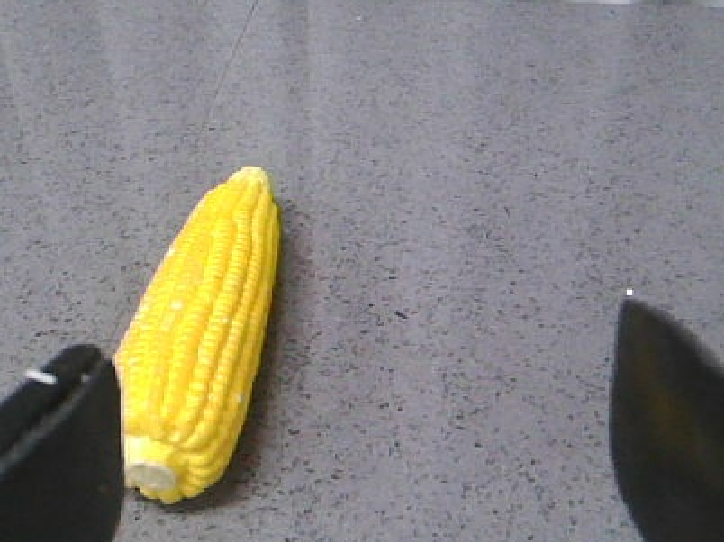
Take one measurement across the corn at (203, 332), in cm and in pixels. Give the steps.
True size ≈ 4.8 cm
Edges: (135, 315), (259, 347)
Size in the image = sqrt((259 - 135)^2 + (347 - 315)^2) = 128 px
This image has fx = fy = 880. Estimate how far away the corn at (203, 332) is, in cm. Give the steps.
Distance = focal length * true size / size in the image = 880 * 4.8 / 128 = 33.0 cm
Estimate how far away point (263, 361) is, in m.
0.372
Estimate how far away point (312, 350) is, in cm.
37.8
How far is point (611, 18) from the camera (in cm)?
66.7
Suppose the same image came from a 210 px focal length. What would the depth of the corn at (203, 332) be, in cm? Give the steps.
Distance = focal length * true size / size in the image = 210 * 4.8 / 128 = 7.9 cm
